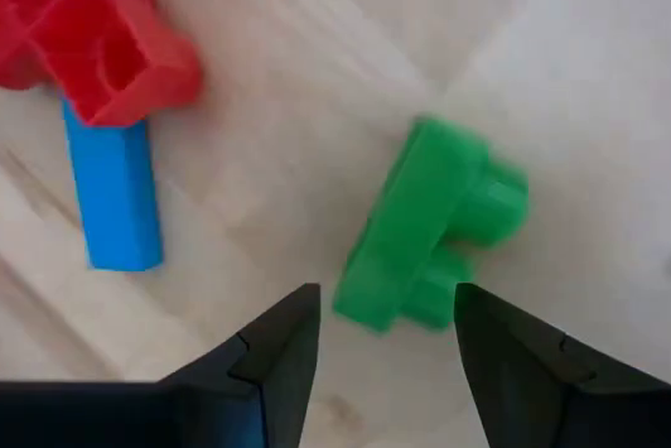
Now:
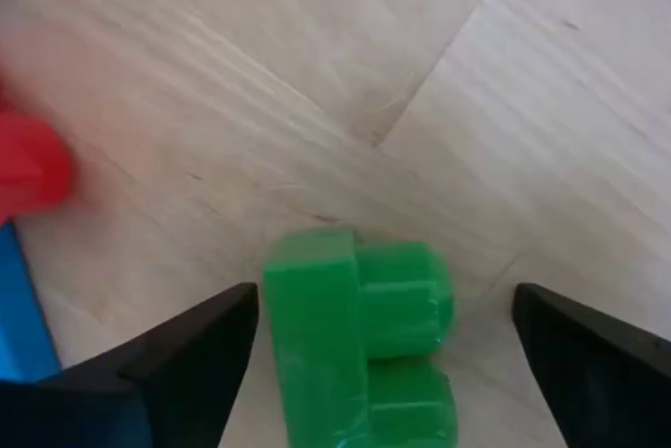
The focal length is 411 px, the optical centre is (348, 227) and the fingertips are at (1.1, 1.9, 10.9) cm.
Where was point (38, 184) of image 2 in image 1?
[186, 82]
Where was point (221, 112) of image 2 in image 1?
[328, 52]
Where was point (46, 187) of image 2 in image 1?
[182, 86]
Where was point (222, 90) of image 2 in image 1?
[333, 35]
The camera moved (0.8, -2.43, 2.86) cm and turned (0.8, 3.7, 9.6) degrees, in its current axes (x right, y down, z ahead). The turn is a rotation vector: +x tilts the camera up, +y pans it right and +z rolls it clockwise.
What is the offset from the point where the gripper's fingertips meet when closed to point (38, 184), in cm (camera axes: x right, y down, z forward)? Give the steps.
Match in image 1: (186, 82)
Lens distortion: small
Corrected for the turn = (186, 82) rotated by (-0.8, -3.7, -9.6) degrees = (133, 116)
Parallax in x = 133 − 38 = 95 px
Pixels from centre = 133 − 348 = -215 px
Depth = (focal length × move right − pixels from centre × move ahead) / parallax = (411 × 0.8 − (-215) × 2.86) / 95 = (328.8 − (-614.9)) / 95 = 943.7 / 95 = 9.9 cm
Right of the camera = (x − centre x) × depth / focal length = (38 − 348) × 9.9 / 411 = -7.5 cm
Down from the camera = (y − centre y) × depth / focal length = (184 − 227) × 9.9 / 411 = -1.0 cm
From the fingertips = (right, down, depth) − fingertips = (-7.5, -1.0, 9.9) − (1.1, 1.9, 10.9) = (-8.6, -2.9, -1.0) cm
If I closed now, would that point be between the fingertips? no
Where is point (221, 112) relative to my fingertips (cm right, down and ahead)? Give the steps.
Match in image 1: (328, 52)
Lens distortion: small
Corrected for the turn = (328, 52) rotated by (-0.8, -3.7, -9.6) degrees = (273, 65)
Parallax in x = 273 − 221 = 52 px
Pixels from centre = 273 − 348 = -75 px
Depth = (focal length × move right − pixels from centre × move ahead) / parallax = (411 × 0.8 − (-75) × 2.86) / 52 = (328.8 − (-214.5)) / 52 = 543.3 / 52 = 10.4 cm
Right of the camera = (x − centre x) × depth / focal length = (221 − 348) × 10.4 / 411 = -3.2 cm
Down from the camera = (y − centre y) × depth / focal length = (112 − 227) × 10.4 / 411 = -2.9 cm
From the fingertips = (right, down, depth) − fingertips = (-3.2, -2.9, 10.4) − (1.1, 1.9, 10.9) = (-4.3, -4.8, -0.5) cm
If I closed now, would that point be between the fingertips? no
